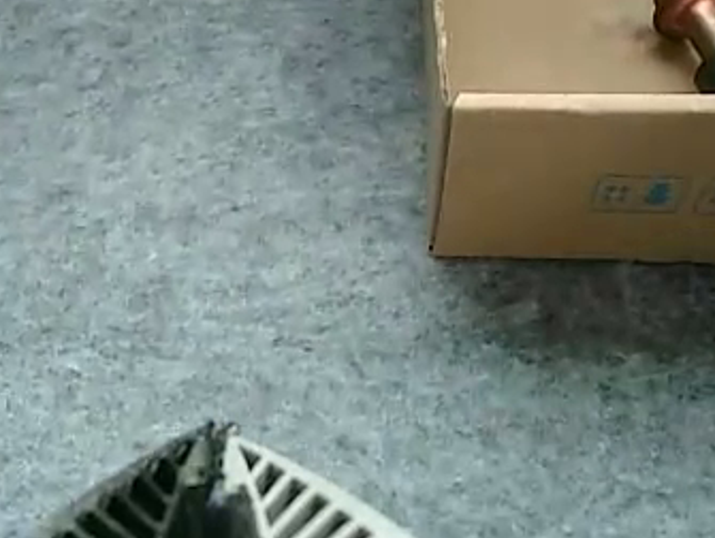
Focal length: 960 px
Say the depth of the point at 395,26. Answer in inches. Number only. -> 11.1
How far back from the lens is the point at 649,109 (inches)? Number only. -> 7.5
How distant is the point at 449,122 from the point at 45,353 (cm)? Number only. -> 10.6
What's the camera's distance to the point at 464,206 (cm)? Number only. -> 21.6
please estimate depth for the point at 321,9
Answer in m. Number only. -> 0.287
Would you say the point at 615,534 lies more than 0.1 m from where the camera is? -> Yes.
